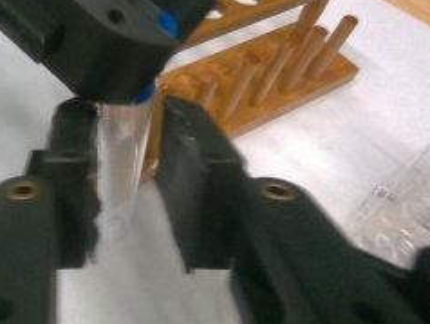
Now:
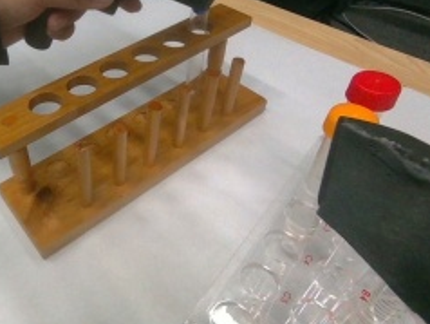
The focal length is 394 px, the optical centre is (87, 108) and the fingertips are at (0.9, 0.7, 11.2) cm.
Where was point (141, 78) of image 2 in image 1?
[237, 24]
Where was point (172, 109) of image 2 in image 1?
[263, 65]
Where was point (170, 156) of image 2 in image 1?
[245, 116]
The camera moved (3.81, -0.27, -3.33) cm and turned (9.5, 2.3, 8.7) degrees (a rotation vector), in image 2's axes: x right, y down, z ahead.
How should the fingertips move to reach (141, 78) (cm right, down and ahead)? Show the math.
Same point in image 1: (237, 24)
Lens distortion: small
With the camera's turn undone = (237, 24) rotated by (-9.5, -2.3, -8.7) degrees = (207, 71)
Disparity in x = 207 - 141 = 66 px
Pixels from centre = 207 - 87 = 120 px
Depth = (focal length · move right - pixels from centre · move ahead) / disparity = (394 · 3.81 - 120 · (-3.33)) / 66 = (1501.14 - (-399.6)) / 66 = 1900.74 / 66 = 28.8 cm
Right of the camera = (x - centre x) · depth / focal length = (141 - 87) · 28.8 / 394 = 3.9 cm
Down from the camera = (y - centre y) · depth / focal length = (78 - 108) · 28.8 / 394 = -2.2 cm
From the fingertips = (right, down, depth) - fingertips = (3.9, -2.2, 28.8) - (0.9, 0.7, 11.2) = (3.0, -2.9, 17.6) cm
Between the fingers? no
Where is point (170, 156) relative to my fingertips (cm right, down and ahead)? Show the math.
Same point in image 1: (245, 116)
Lens distortion: small
With the camera's turn undone = (245, 116) rotated by (-9.5, -2.3, -8.7) degrees = (233, 158)
Disparity in x = 233 - 170 = 63 px
Pixels from centre = 233 - 87 = 146 px
Depth = (focal length · move right - pixels from centre · move ahead) / disparity = (394 · 3.81 - 146 · (-3.33)) / 63 = (1501.14 - (-486.18)) / 63 = 1987.32 / 63 = 31.5 cm
Right of the camera = (x - centre x) · depth / focal length = (170 - 87) · 31.5 / 394 = 6.6 cm
Down from the camera = (y - centre y) · depth / focal length = (156 - 108) · 31.5 / 394 = 3.8 cm
From the fingertips = (right, down, depth) - fingertips = (6.6, 3.8, 31.5) - (0.9, 0.7, 11.2) = (5.7, 3.1, 20.3) cm
Between the fingers? no
